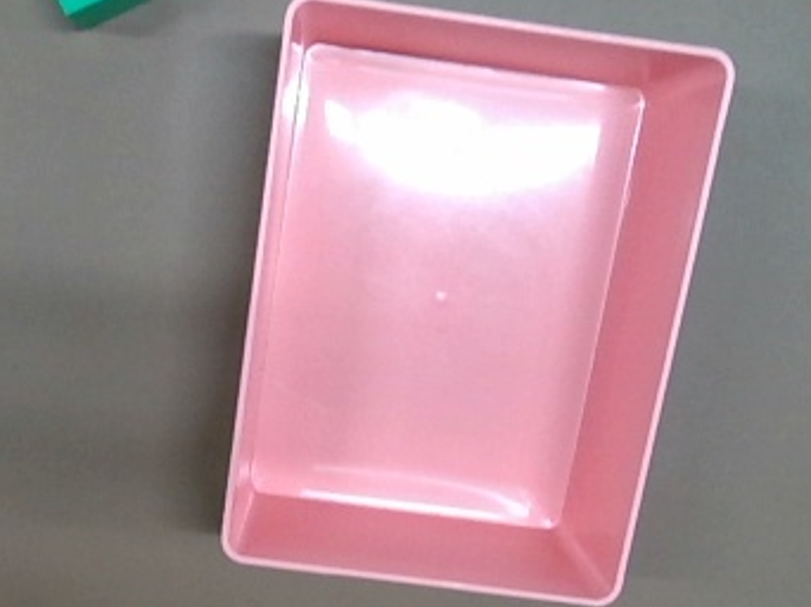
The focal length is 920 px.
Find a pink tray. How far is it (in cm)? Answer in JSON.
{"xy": [489, 183], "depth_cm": 59.3}
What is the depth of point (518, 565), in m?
0.578
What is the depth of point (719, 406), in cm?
62.5
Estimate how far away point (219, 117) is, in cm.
58.6
